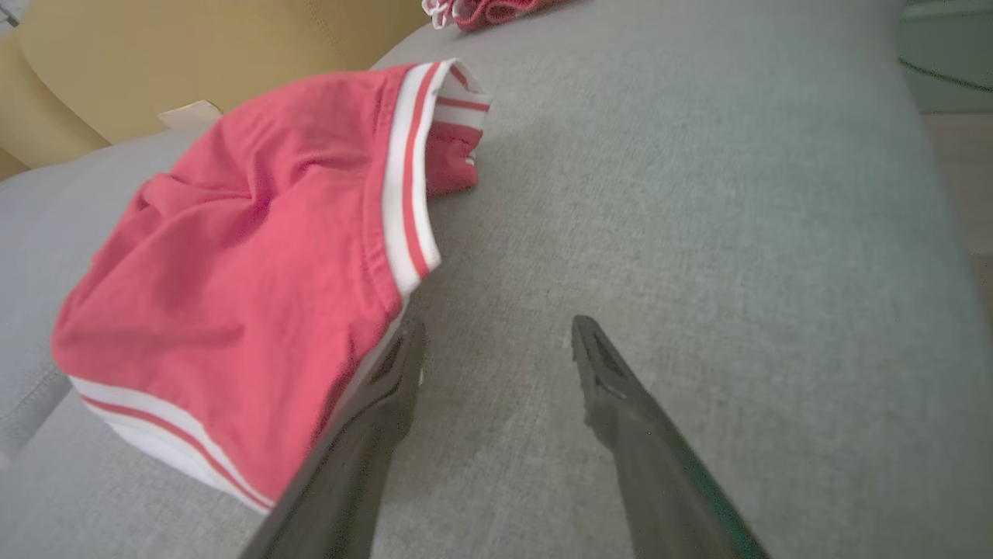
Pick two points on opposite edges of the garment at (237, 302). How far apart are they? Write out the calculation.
True span ≈ 16.8 cm
Endpoints: (140, 448), (395, 68)
Apparent span = √((395 - 140)² + (448 - 68)²) = 458 px
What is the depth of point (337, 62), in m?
0.54
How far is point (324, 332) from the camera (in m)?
0.11
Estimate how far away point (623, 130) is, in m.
0.21
